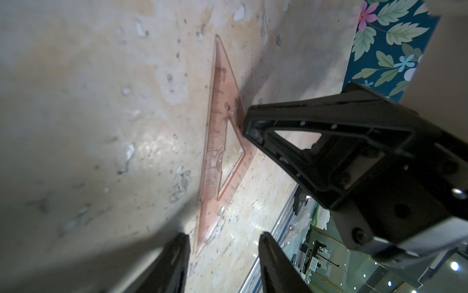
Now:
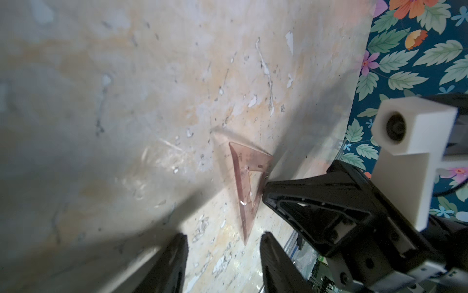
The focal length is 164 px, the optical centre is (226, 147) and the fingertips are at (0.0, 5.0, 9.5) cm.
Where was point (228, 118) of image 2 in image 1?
[205, 26]
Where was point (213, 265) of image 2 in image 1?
[205, 232]
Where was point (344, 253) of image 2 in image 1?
[360, 202]
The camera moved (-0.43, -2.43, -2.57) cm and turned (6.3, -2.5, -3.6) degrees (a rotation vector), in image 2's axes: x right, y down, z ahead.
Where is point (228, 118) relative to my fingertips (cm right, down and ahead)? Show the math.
In image 1: (205, 26)
Lens distortion: small
Corrected for the turn = (205, 26) rotated by (-6.3, 2.5, 3.6) degrees = (220, 51)
Shift in y = 51 - 118 = -67 px
Pixels from centre = 51 - 147 = -96 px
Depth = (focal length × move down - pixels from centre × move ahead) / shift = (164 × (-2.43) - (-96) × (-2.57)) / (-67) = (-398.52 - 246.72) / (-67) = -645.24 / (-67) = 9.6 cm
Right of the camera = (x - centre x) × depth / focal length = (228 - 226) × 9.6 / 164 = 0.1 cm
Down from the camera = (y - centre y) × depth / focal length = (118 - 147) × 9.6 / 164 = -1.7 cm
Offset = (right, down, depth) - fingertips = (0.1, -1.7, 9.6) - (0.0, 5.0, 9.5) = (0.1, -6.7, 0.1) cm
Between the fingers? no
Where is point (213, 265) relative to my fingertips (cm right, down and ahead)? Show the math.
In image 1: (205, 232)
Lens distortion: small, but non-square pixels can throw off triangulation
Depth by eye ≈ 13.0 cm
Right of the camera ≈ -0.9 cm
Down from the camera ≈ 8.8 cm
Offset = (right, down, depth) - fingertips = (-0.9, 8.8, 13.0) - (0.0, 5.0, 9.5) = (-0.9, 3.8, 3.5) cm
Between the fingers? no
